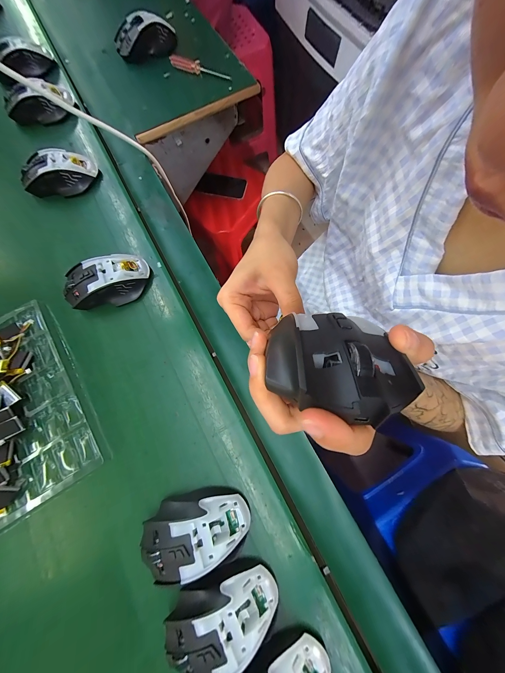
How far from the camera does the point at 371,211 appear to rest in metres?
0.254

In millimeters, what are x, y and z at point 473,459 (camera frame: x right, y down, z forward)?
(437, 243, 453)

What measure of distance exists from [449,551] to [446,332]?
40.3cm

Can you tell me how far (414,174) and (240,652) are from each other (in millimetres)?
448

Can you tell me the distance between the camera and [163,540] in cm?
23.1

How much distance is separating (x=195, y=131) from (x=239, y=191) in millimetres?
314

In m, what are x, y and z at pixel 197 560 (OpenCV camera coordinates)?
(-0.053, 0.218, 0.224)

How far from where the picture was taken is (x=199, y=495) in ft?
0.841

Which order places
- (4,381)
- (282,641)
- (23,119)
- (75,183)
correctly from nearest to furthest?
(282,641) → (4,381) → (75,183) → (23,119)

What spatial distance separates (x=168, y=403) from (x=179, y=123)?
0.493 meters

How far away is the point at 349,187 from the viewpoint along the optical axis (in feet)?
0.848

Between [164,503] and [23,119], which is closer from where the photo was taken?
[164,503]

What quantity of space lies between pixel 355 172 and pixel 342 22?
854 millimetres

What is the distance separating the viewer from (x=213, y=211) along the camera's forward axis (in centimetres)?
73.6

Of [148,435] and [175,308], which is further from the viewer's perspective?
[175,308]

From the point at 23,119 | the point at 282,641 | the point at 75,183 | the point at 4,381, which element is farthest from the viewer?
the point at 23,119

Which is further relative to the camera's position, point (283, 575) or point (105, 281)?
point (105, 281)

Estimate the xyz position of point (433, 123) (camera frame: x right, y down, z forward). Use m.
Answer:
(0.136, -0.159, 0.172)

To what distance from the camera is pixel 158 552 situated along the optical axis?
0.754 ft

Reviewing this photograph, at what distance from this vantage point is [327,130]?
0.259m

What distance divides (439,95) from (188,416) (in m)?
0.370

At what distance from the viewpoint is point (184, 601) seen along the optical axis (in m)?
0.225

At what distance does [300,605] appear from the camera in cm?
24.3
